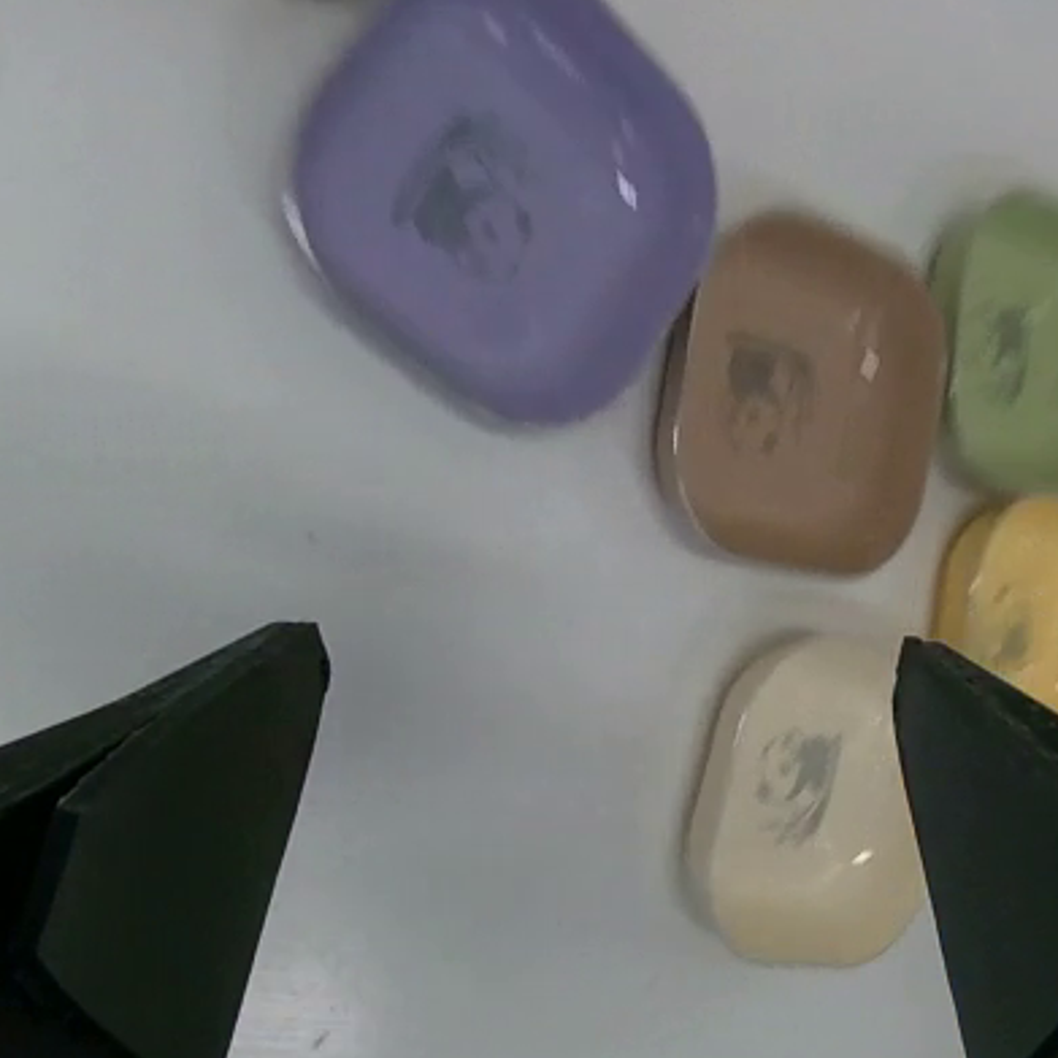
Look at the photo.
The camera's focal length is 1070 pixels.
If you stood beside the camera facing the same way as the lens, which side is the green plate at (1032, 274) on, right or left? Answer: Right
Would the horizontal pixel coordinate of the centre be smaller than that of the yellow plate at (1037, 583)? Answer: Yes
